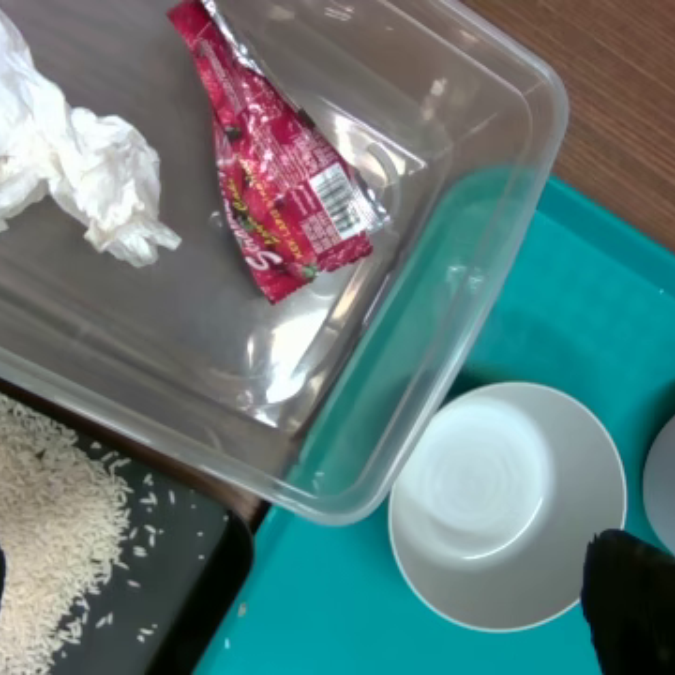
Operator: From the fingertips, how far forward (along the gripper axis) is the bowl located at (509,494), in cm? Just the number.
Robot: 19.1
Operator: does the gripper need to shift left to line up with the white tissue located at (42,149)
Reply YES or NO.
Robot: YES
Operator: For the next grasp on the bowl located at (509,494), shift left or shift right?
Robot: right
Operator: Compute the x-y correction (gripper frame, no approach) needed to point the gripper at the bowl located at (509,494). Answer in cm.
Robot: right by 11.7 / down by 15.0
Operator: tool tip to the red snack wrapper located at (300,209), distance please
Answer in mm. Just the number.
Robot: 210
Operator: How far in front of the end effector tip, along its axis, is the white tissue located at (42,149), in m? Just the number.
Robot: 0.176
